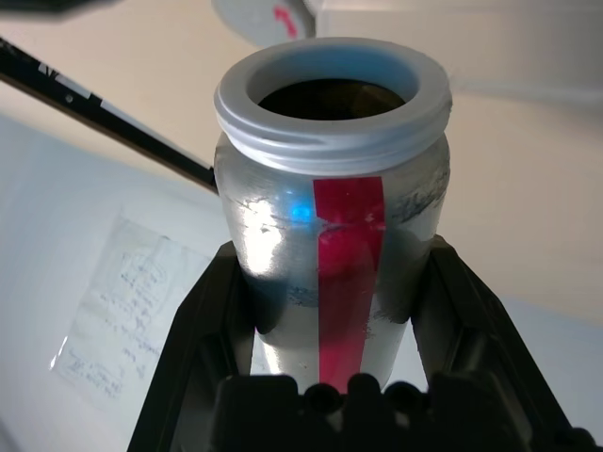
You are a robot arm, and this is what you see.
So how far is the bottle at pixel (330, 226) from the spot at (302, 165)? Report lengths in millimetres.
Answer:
13 millimeters.
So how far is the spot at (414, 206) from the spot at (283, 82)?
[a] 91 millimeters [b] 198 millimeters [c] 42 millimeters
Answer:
c
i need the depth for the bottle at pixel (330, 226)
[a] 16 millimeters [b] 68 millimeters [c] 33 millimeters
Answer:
b
